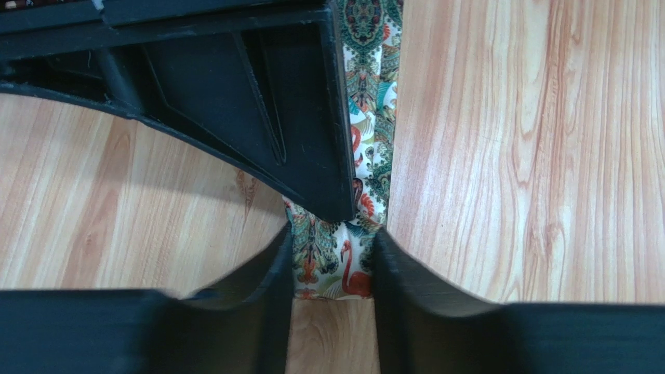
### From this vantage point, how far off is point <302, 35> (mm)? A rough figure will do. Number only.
89

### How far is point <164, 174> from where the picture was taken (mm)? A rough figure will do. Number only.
157

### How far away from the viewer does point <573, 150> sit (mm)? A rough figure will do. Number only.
164

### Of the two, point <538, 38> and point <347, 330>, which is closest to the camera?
point <347, 330>

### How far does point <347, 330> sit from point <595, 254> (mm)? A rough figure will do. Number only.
121

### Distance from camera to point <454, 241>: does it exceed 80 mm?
yes

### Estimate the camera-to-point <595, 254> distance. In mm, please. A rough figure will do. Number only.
156

